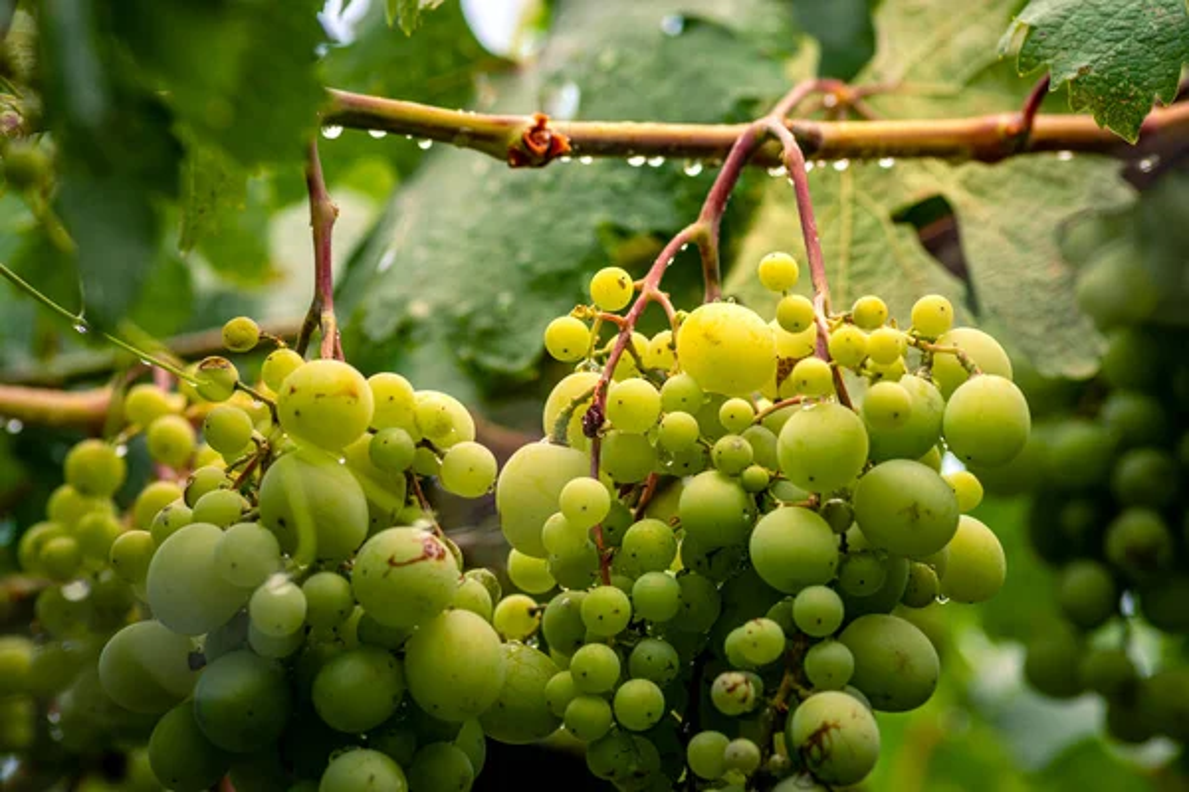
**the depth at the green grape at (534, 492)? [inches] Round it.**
13in.

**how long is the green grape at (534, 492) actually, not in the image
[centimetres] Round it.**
2cm.

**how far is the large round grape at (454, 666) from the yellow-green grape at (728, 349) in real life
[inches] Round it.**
3in.

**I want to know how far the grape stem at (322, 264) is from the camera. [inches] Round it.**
14in.

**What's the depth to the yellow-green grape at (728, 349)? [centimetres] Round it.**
33cm.

